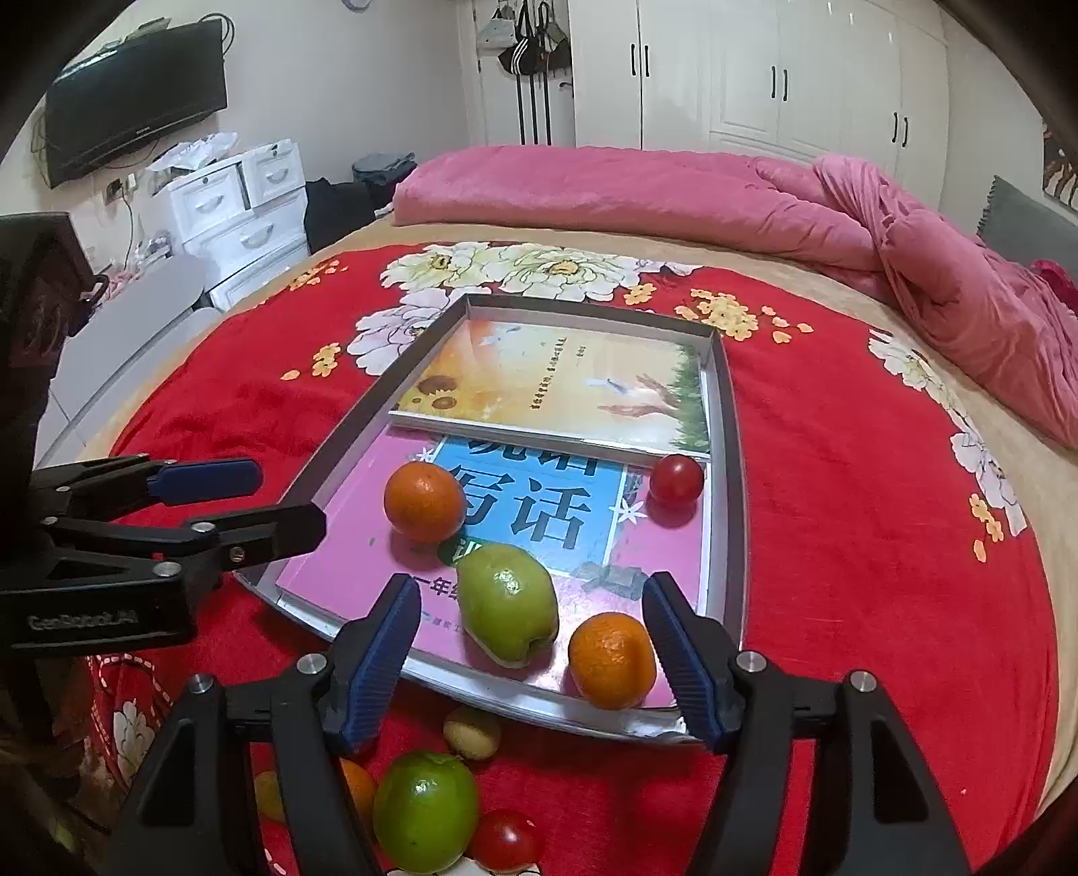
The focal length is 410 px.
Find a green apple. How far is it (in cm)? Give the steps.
Pixel: (507, 604)
Edges: (459, 609), (556, 594)
Apparent size = √((556 - 459)² + (609 - 594)²) = 98 px
Actual size ≈ 3.8 cm
Depth = focal length × actual size / apparent size = 410 × 3.8 / 98 = 15.9 cm
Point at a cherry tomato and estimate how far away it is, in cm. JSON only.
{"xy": [676, 479], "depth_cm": 20.4}
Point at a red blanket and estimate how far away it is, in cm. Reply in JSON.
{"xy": [843, 540], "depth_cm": 18.8}
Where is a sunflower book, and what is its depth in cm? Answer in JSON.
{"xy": [560, 391], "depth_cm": 27.4}
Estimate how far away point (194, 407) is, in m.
0.293
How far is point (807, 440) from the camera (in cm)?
23.9
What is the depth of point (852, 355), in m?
0.300
